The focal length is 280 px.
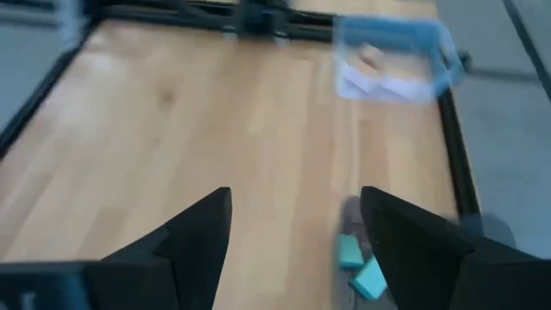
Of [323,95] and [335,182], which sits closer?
[335,182]

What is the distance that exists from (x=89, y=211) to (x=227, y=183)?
207mm

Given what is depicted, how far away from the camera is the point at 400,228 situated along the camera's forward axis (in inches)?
3.23

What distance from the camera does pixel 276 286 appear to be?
1.169ft

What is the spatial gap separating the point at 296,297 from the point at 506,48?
2177mm

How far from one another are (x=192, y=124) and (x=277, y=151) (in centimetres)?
15.7

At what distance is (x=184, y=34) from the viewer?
589mm

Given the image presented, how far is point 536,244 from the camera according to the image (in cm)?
117.8

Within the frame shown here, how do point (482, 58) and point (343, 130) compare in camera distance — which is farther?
point (482, 58)

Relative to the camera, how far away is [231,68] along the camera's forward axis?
21.33 inches

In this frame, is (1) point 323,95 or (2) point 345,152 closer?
(2) point 345,152

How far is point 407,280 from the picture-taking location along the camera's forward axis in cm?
8.0

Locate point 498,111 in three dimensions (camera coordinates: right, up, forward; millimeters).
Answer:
(1228, 236, 1502)

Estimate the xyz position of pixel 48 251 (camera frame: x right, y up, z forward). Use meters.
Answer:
(-0.312, -0.133, 0.379)

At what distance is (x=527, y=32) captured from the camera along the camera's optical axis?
182.2 centimetres

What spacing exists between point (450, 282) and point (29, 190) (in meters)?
0.55

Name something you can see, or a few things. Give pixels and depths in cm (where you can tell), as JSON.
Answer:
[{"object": "teal blocks", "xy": [360, 263], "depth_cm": 33.1}, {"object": "clear bin", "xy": [392, 59]}]

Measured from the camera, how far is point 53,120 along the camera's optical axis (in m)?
0.49
